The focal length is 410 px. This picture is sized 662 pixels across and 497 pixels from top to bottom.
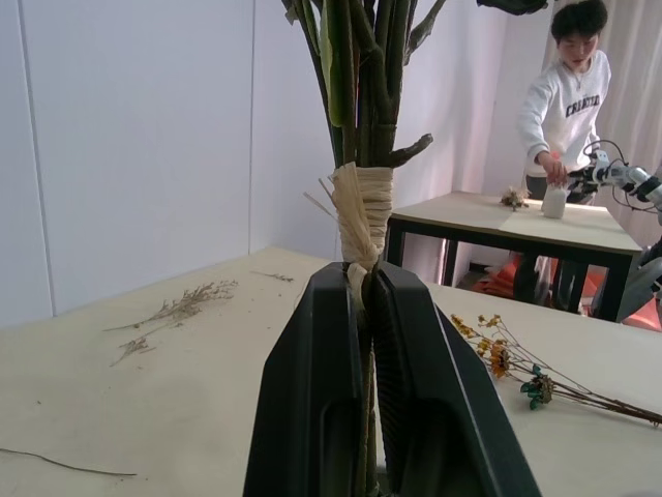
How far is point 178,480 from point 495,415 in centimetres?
32.5

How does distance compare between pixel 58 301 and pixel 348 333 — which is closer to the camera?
pixel 348 333

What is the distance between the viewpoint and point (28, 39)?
47.9 cm

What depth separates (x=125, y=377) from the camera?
0.435 meters

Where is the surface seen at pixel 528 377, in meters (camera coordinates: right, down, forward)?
(0.221, 0.143, 0.452)

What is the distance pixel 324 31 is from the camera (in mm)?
91

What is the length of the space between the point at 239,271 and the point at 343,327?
735 mm

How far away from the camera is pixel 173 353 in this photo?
0.485 meters

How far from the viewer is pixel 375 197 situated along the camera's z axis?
0.097 meters

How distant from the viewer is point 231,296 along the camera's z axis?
25.89 inches

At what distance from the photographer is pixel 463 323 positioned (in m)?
0.590

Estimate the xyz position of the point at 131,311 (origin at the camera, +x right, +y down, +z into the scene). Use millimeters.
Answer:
(-280, 89, 588)

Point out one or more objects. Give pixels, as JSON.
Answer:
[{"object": "person", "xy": [565, 103]}, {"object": "raffia tie", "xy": [362, 211]}]

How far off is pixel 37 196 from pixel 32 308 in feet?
0.481

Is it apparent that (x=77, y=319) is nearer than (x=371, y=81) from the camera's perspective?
No

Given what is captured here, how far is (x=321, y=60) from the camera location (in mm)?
95

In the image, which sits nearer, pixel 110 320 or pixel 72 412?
pixel 72 412

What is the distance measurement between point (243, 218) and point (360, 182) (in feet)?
2.480
